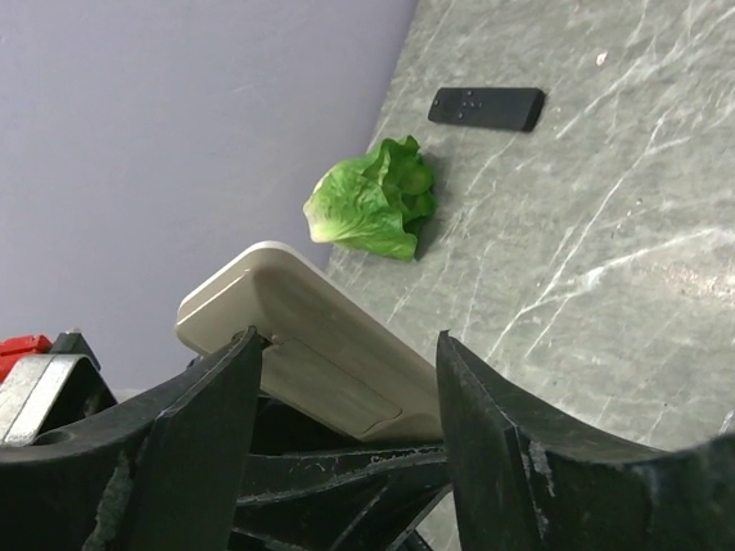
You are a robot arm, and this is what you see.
Could you check if the surface at <395, 102> is closer to the camera than 880mm? Yes or no? Answer: Yes.
The surface at <718, 235> or the surface at <333, 549>: which one is nearer the camera? Answer: Between the surface at <718, 235> and the surface at <333, 549>, the one closer to the camera is the surface at <333, 549>.
I'd like the distance from the camera to the surface at <499, 107>. Answer in millimetres. Answer: The camera sees the surface at <499, 107> at a depth of 475mm.
Taking depth into account, what's the distance between the surface at <329, 342> and the surface at <463, 168>? Answer in millimetres. Answer: The vector from the surface at <329, 342> to the surface at <463, 168> has a length of 395mm.
Estimate how far from the lens the surface at <463, 168> is. Answer in millimetres. Answer: The surface at <463, 168> lies at roughly 514mm from the camera.
Estimate depth: the surface at <500, 289>. Answer in millimetres. Answer: By my estimate, the surface at <500, 289> is 436mm from the camera.
How far is the surface at <395, 102> from the surface at <499, 107>? Answer in millimetres. Answer: The estimated distance from the surface at <499, 107> to the surface at <395, 102> is 213mm.
Give the depth of the surface at <329, 342> relative to the camera. Answer in millimetres. Answer: The distance between the lens and the surface at <329, 342> is 156mm.
